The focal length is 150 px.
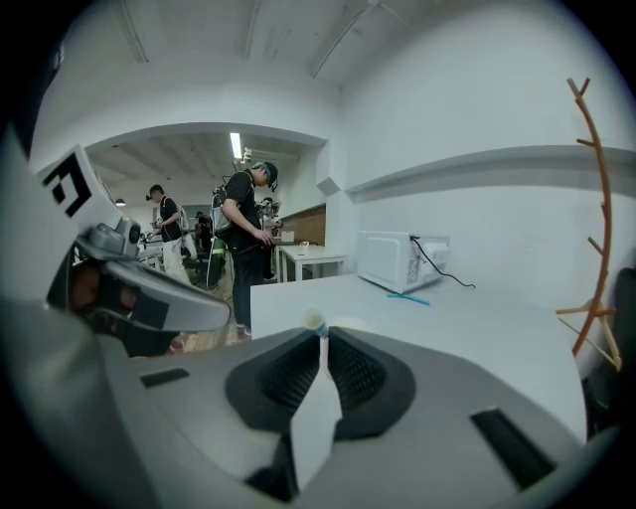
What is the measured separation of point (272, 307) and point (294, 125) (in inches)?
72.62

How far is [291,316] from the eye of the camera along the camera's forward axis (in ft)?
1.370

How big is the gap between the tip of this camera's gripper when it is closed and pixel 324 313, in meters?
0.359

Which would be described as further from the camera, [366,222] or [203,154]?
[203,154]

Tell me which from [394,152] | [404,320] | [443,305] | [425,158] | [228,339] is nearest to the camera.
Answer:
[404,320]

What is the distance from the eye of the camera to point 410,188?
103.8cm

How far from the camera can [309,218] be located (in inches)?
119.34

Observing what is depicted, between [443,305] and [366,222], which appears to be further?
[366,222]

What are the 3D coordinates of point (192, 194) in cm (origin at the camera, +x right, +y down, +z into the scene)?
(-406.7, -185.2, 368.4)

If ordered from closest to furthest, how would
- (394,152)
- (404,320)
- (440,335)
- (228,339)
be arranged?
(440,335), (404,320), (394,152), (228,339)

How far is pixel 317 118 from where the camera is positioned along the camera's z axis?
145.7 cm

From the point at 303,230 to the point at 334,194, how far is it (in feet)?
5.536

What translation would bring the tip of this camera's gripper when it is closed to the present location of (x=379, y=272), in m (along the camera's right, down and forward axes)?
(0.260, 0.034, 0.533)

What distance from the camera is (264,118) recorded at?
4.012ft

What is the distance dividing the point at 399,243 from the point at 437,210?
63.7 centimetres

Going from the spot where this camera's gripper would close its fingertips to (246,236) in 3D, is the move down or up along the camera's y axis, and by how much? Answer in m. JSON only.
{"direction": "up", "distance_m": 0.187}

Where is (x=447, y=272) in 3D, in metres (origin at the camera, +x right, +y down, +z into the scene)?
(0.811, 0.126, 0.802)

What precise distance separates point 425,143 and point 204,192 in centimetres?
552.2

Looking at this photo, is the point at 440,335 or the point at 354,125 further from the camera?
the point at 354,125

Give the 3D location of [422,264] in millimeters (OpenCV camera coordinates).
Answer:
(427, 49, 567)

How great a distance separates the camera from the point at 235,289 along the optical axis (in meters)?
1.226

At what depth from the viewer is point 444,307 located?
44.1cm

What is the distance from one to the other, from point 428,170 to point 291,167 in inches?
149.50

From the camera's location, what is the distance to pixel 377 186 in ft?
4.498

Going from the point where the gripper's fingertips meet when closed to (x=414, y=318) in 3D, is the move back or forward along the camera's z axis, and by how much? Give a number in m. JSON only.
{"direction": "forward", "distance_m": 0.292}

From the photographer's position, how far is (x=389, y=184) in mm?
1233

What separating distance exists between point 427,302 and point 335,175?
1555 millimetres
